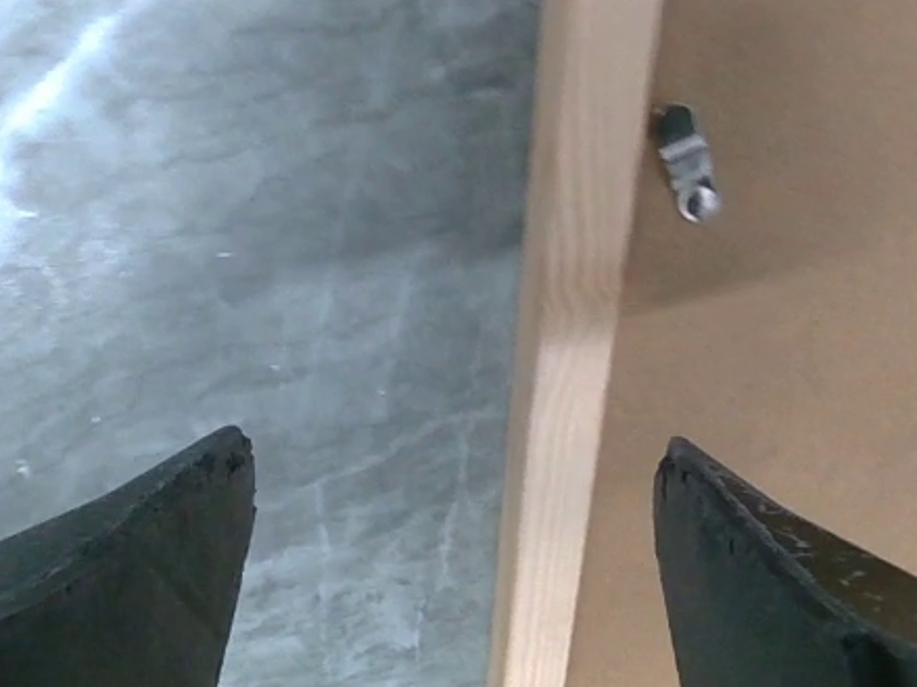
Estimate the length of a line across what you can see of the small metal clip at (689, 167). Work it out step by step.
Physical span ≈ 2.3 cm
Opposite edges: (665, 104), (708, 217)
Span in pixels = sqrt((708 - 665)^2 + (217 - 104)^2) = 121 px
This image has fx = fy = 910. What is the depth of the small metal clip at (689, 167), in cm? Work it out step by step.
Distance from the camera = focal length * physical span / span in pixels = 910 * 2.3 / 121 = 17.3 cm
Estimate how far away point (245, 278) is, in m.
0.17
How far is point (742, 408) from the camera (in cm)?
19.4
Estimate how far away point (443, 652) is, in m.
0.23
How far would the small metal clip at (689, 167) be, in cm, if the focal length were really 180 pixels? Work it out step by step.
Distance from the camera = focal length * physical span / span in pixels = 180 * 2.3 / 121 = 3.4 cm
